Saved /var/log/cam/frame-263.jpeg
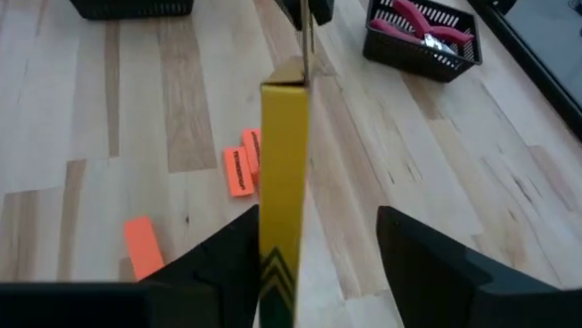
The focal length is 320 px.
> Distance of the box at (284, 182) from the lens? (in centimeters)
6.5 centimetres
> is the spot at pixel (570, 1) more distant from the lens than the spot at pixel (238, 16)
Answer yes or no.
yes
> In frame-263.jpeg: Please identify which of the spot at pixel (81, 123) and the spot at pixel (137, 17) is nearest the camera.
the spot at pixel (81, 123)
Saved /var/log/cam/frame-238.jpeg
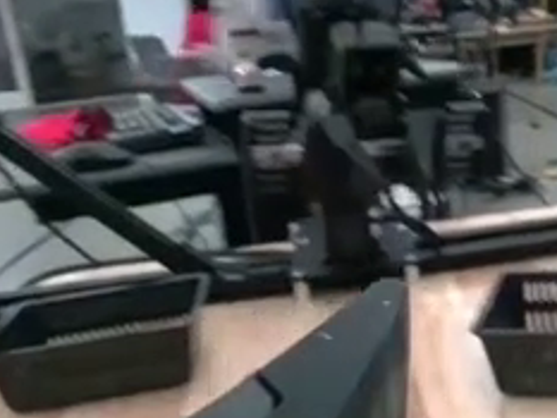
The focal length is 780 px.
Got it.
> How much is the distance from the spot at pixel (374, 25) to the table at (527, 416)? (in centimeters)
29.5 centimetres
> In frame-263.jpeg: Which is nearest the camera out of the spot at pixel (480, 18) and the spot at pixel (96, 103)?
the spot at pixel (96, 103)
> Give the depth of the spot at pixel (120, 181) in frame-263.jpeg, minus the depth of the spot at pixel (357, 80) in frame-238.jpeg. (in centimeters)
-28.4 centimetres
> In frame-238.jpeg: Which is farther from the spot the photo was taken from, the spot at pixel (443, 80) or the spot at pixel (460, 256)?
the spot at pixel (460, 256)
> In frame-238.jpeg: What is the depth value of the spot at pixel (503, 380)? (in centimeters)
50.2 centimetres
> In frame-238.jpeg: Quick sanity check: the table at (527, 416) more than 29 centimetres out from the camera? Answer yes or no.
yes
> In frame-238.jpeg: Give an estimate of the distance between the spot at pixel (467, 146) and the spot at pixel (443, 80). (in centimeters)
5.5 centimetres
